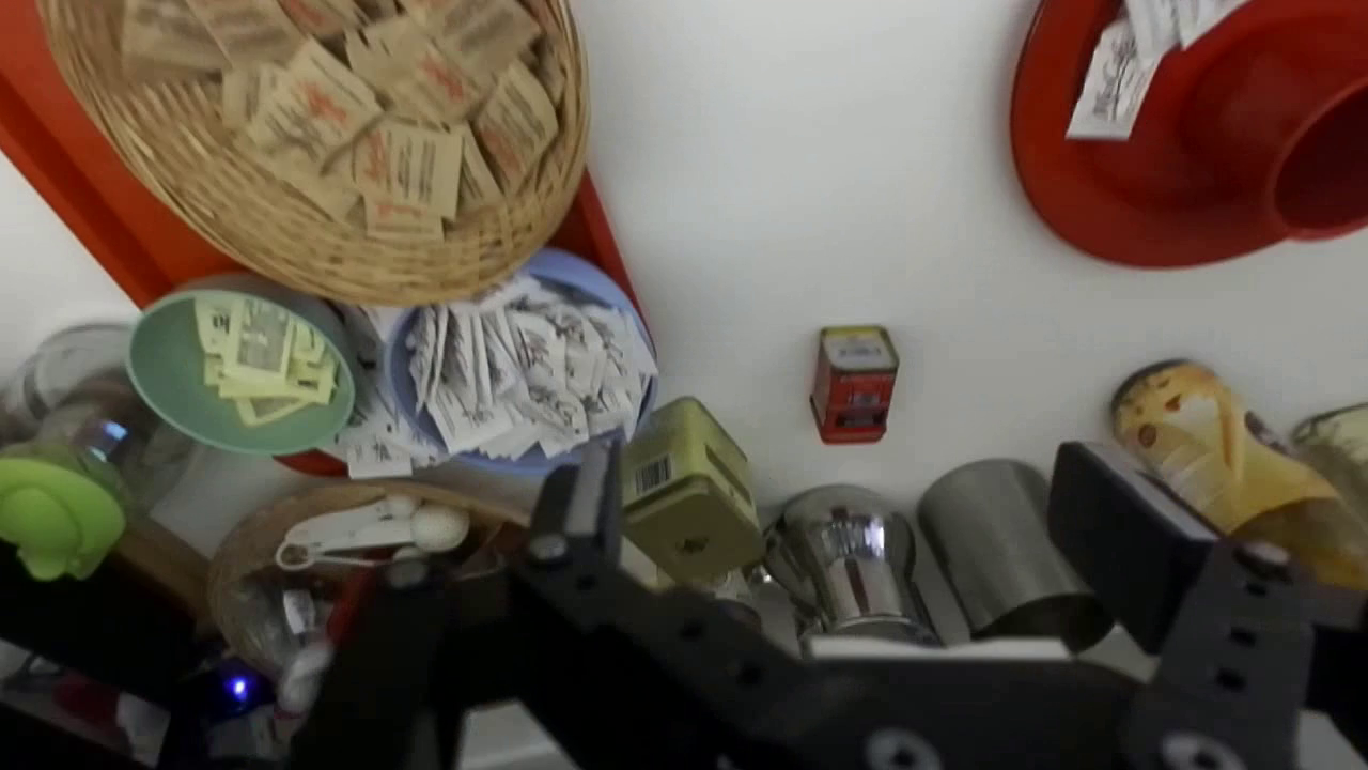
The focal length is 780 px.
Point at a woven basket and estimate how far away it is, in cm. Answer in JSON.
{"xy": [376, 272], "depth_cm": 44.3}
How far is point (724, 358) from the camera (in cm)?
53.5
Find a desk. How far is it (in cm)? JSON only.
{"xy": [747, 128], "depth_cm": 43.6}
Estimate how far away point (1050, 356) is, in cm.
54.8
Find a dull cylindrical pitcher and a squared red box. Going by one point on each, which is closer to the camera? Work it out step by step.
Dull cylindrical pitcher: pixel (995, 547), depth ≈ 56.7 cm
Squared red box: pixel (855, 386), depth ≈ 50.1 cm
Depths: 50.1 < 56.7
Closer to the camera: squared red box
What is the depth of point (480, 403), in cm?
51.3
